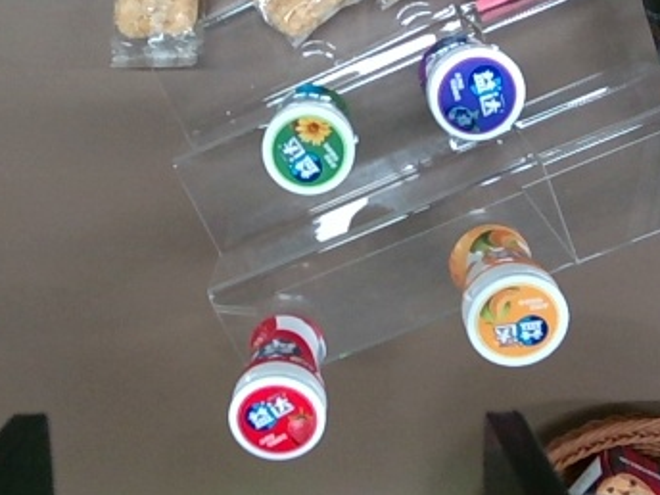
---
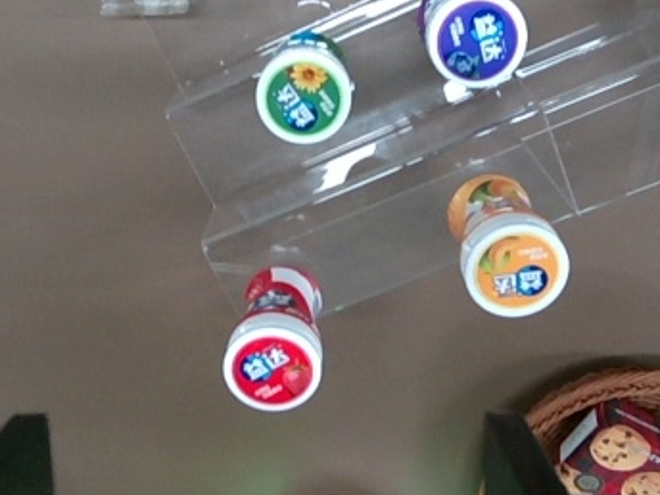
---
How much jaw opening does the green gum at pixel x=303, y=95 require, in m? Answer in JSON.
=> {"value_m": 0.058}
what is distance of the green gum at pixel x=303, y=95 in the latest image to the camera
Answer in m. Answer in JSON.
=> {"value_m": 0.427}
